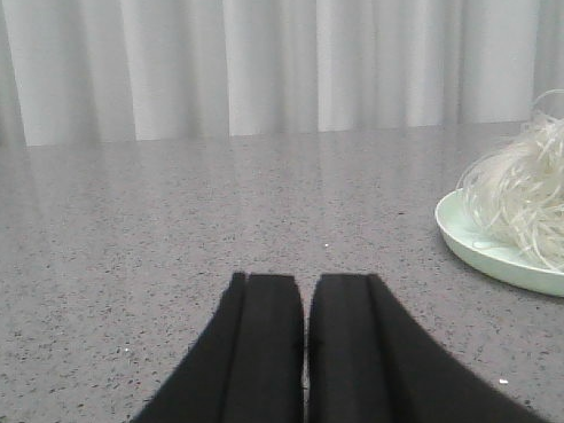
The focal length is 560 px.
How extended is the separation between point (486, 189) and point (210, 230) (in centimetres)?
21.9

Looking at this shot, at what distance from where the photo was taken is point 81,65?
2.608 ft

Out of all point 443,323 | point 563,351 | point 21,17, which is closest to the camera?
point 563,351

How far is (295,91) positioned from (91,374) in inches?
22.57

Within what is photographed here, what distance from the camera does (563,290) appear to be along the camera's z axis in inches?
12.64

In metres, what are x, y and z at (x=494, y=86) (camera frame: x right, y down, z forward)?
(0.303, -0.178, 0.782)

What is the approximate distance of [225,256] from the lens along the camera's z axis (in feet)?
1.372

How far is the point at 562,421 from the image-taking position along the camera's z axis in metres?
0.239

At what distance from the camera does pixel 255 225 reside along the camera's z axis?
1.542ft

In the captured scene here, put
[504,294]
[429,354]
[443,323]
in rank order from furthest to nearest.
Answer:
[504,294]
[443,323]
[429,354]

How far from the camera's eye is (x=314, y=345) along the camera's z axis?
9.6 centimetres

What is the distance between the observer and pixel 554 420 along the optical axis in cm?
24.0

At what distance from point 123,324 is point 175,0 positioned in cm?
54.6

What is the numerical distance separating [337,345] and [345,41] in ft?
2.345

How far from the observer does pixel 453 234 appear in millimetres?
401

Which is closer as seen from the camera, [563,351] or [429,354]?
[429,354]

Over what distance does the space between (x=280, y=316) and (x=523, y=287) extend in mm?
281

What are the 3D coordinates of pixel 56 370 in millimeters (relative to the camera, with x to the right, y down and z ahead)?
(-115, 81, 301)

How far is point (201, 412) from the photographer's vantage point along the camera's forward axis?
75 mm

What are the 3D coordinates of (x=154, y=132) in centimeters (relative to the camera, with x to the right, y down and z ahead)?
(-18.1, -11.2, 80.2)

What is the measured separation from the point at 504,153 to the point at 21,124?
0.694 metres

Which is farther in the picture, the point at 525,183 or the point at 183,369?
the point at 525,183

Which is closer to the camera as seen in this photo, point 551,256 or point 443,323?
point 443,323
